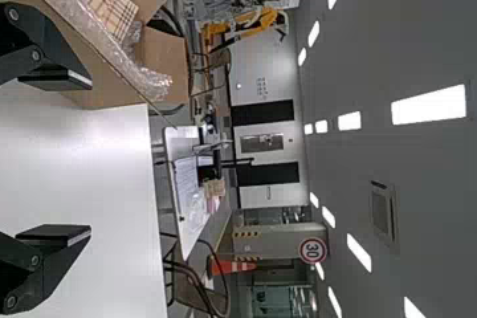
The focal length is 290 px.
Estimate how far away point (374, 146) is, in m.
4.172
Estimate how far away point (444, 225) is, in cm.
266.0
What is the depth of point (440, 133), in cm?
261.7
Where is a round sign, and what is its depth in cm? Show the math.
Location: (313, 249)
Endpoints: (300, 251), (326, 251)
Span in pixels = 326 - 300 = 26 px
Actual span ≈ 44.5 cm
Distance from the camera = focal length × actual span / span in pixels = 290 × 44.5 / 26 = 496.3 cm
